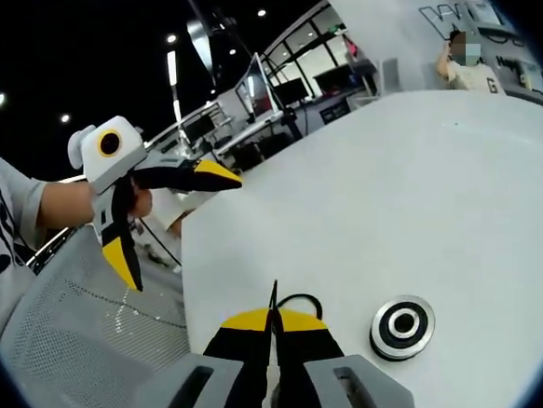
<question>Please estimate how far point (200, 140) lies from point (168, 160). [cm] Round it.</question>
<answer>About 314cm apart.</answer>
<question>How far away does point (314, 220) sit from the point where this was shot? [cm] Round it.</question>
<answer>Depth: 24cm.</answer>
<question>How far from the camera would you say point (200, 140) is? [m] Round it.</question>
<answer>I'd estimate 2.97m.</answer>
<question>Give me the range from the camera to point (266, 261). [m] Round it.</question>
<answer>Estimated at 0.22m.</answer>
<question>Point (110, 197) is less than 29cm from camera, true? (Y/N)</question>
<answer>Y</answer>
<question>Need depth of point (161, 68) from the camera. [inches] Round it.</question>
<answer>84in, roughly.</answer>
